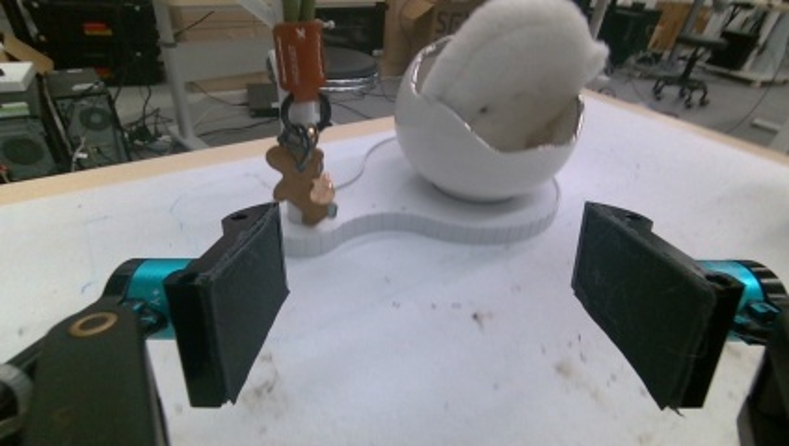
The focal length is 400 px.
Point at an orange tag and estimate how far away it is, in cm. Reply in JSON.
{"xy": [296, 34], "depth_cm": 19.8}
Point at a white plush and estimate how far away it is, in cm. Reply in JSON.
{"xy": [521, 58], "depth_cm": 24.3}
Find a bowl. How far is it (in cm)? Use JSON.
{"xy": [481, 173], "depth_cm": 26.7}
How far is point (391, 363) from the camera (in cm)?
19.9
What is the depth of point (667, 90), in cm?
321.4
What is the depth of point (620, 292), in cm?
8.7
